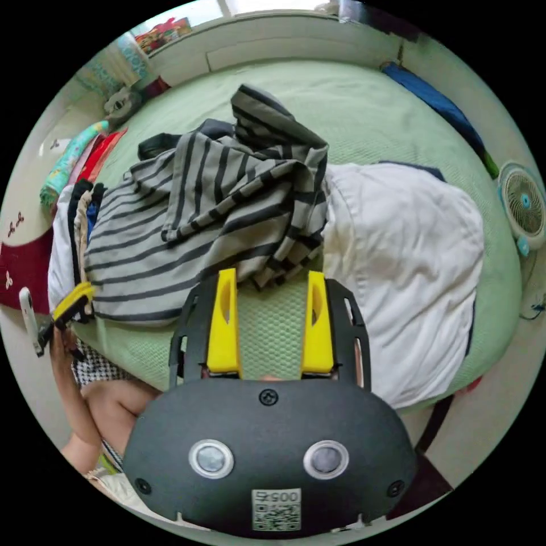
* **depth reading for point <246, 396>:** 4.4 cm
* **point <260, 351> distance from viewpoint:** 15.9 cm
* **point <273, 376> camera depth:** 15.3 cm
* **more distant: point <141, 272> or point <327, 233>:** Point <141, 272>
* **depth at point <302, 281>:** 15.6 cm
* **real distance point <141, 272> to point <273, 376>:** 26.5 cm
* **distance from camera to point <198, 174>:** 18.6 cm
